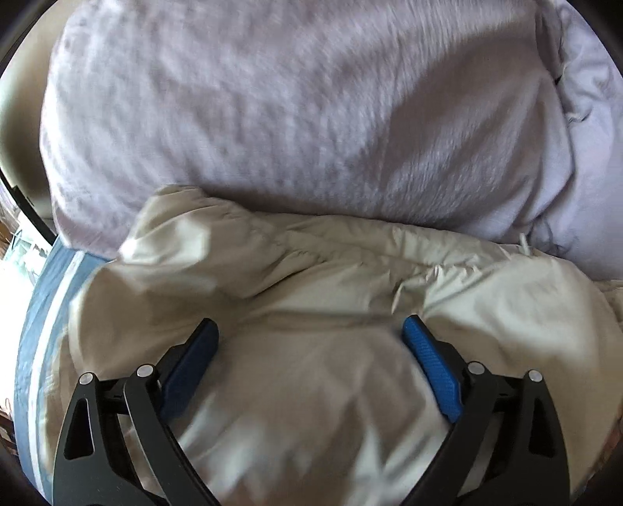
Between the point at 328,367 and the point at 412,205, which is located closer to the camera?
the point at 328,367

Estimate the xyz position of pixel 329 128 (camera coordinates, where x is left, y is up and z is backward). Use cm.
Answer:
(-1.0, 6.8, -11.9)

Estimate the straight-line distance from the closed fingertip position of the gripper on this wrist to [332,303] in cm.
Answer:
1.8

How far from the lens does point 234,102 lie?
109mm

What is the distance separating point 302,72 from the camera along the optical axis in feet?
0.316

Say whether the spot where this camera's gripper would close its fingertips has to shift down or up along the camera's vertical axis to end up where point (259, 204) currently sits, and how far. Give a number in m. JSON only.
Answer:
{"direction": "up", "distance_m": 0.069}

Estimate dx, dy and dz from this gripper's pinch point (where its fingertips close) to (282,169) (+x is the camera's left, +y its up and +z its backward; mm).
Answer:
(17, 86, -9)

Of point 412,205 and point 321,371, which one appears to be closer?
point 321,371

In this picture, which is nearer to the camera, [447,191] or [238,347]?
[238,347]

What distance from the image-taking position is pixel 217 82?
10.1 centimetres

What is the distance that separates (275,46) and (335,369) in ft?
0.521

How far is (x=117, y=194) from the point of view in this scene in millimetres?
162

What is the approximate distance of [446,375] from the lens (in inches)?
2.73

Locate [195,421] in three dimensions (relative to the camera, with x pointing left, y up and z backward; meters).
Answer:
(0.046, -0.068, -0.071)

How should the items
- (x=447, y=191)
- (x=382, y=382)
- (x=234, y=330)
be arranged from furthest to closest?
(x=447, y=191)
(x=234, y=330)
(x=382, y=382)

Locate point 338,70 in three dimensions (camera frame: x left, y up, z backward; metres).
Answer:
(-0.014, 0.091, -0.095)

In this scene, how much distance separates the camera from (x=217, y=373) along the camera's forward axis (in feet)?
0.307

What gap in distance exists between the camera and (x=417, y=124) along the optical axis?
118mm

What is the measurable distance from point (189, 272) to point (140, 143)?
11.0cm

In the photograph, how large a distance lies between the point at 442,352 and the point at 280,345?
0.073m

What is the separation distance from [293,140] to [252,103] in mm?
32

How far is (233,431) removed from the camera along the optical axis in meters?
0.071

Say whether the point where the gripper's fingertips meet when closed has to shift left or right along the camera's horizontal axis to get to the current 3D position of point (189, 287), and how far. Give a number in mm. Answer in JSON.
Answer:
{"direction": "left", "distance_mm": 60}

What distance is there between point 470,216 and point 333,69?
0.155m

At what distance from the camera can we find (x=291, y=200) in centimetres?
16.1

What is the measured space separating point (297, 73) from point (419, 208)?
0.125 metres

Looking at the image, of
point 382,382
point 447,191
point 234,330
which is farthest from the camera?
point 447,191
